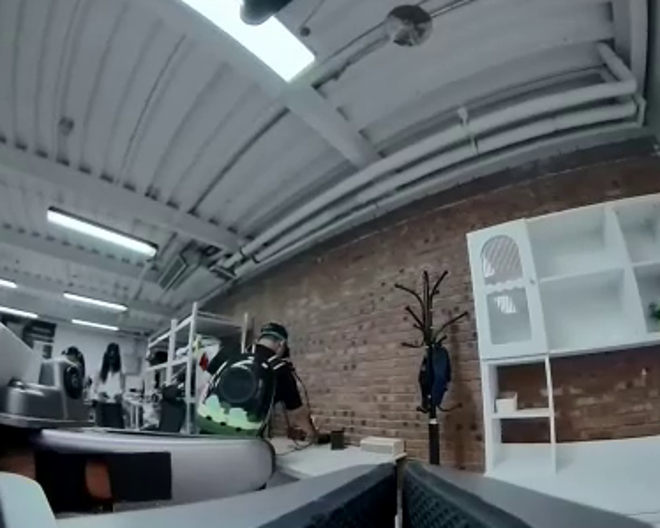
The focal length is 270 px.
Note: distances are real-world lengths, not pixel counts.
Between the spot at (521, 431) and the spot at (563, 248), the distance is 1.032m.
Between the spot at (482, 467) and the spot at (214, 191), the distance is 3.189m.
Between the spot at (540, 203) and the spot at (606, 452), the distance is 1.452m.
